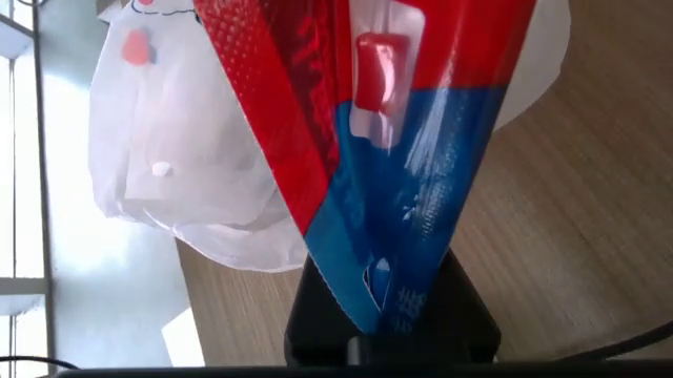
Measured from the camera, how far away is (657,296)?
0.173 meters

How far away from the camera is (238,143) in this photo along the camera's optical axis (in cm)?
30.1

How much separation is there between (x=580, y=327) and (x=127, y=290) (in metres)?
1.512

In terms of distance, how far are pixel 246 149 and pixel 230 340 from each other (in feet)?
0.512

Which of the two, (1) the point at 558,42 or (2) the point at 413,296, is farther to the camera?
(1) the point at 558,42

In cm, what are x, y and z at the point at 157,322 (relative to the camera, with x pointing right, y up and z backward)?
(-64.7, -49.0, -123.5)

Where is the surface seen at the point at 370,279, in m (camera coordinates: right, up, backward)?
(0.007, -0.017, -0.064)

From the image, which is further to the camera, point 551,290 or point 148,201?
point 148,201

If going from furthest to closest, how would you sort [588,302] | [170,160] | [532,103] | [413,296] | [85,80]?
[85,80], [170,160], [532,103], [588,302], [413,296]

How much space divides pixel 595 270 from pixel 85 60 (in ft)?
7.802

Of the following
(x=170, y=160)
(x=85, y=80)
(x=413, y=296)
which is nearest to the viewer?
(x=413, y=296)

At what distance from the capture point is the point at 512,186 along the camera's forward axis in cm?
21.5

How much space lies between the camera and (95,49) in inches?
73.30

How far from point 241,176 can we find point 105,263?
1448 millimetres

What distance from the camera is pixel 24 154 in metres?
1.747

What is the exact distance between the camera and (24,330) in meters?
1.423

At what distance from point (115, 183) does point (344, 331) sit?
247mm

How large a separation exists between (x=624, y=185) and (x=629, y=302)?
0.064 meters

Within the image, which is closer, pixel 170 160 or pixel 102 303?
pixel 170 160

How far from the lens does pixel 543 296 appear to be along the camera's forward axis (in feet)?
0.632

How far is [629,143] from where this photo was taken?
0.643 feet

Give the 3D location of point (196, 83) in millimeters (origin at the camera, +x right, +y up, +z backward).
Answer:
(-114, 86, -280)

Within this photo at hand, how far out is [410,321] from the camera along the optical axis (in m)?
0.066
